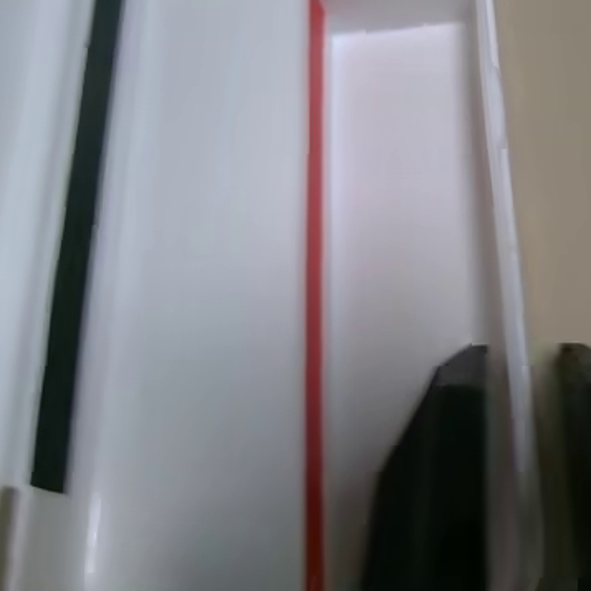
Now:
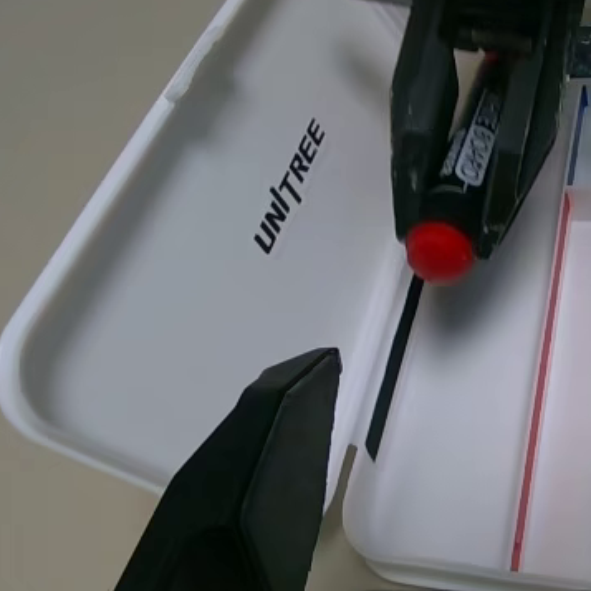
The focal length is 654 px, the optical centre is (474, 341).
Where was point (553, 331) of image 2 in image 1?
[324, 227]
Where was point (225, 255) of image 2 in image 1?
out of view
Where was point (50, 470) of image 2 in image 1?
out of view
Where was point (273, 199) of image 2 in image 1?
out of view
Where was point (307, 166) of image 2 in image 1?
out of view
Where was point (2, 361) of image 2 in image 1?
out of view
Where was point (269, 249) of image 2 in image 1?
out of view
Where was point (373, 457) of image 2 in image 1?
[58, 489]
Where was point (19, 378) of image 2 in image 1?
out of view
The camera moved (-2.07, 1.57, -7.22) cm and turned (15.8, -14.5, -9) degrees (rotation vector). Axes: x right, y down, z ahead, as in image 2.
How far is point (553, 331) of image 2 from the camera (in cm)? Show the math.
Match in image 1: (324, 227)
Lens distortion: small
Without the rotation = (324, 227) rotated by (-15.8, 14.5, 9) degrees = (498, 401)
Disparity in y = 401 − 331 = 70 px
Pixels from centre = 401 − 341 = 60 px
Depth = (focal length × move down − pixels from centre × move ahead) / disparity = (654 × 1.57 − 60 × (-7.22)) / 70 = (1026.78 − (-433.2)) / 70 = 1459.98 / 70 = 20.9 cm
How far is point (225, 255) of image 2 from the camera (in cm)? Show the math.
Match in image 1: out of view, so can't triangulate
Estimated depth ≈ 17.5 cm
